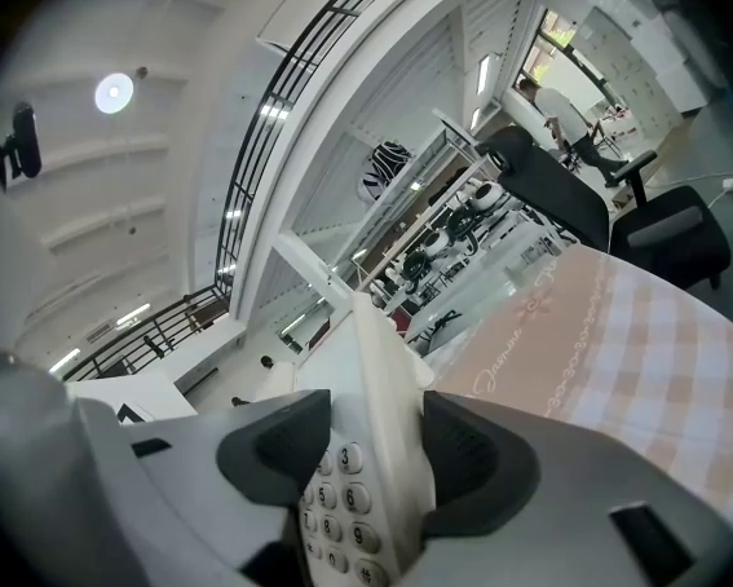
point x=281, y=155 vs point x=314, y=192 closest	point x=281, y=155
est. distance point x=281, y=155 to point x=495, y=230	244 cm
measured depth of point x=255, y=252	256 cm
